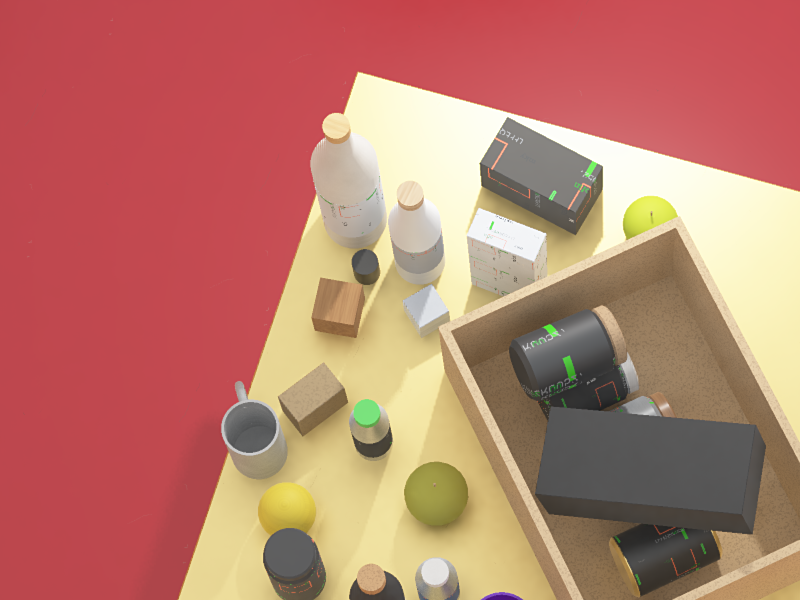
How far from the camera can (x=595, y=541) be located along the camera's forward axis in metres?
3.451

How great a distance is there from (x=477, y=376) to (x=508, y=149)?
267mm

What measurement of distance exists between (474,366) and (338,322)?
0.168 metres

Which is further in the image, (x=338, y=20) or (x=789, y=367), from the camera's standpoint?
(x=338, y=20)

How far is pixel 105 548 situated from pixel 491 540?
2.746 feet

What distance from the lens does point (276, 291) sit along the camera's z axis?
13.866ft

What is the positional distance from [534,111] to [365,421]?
1020 mm

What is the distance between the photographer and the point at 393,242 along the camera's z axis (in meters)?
3.460

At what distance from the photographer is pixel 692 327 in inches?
138.75

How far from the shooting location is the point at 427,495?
11.201 ft

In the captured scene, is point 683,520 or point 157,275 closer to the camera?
point 683,520

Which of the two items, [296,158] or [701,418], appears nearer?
[701,418]

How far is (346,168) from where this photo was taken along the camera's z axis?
3.374 metres

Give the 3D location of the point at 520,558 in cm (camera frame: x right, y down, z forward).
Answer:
(13.8, 29.5, 345.3)

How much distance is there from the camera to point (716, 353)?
3.489 metres

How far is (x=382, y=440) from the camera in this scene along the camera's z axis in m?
3.433

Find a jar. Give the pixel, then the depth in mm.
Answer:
[567,352], 3354 mm

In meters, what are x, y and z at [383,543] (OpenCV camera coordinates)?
(-0.019, 0.279, 3.467)
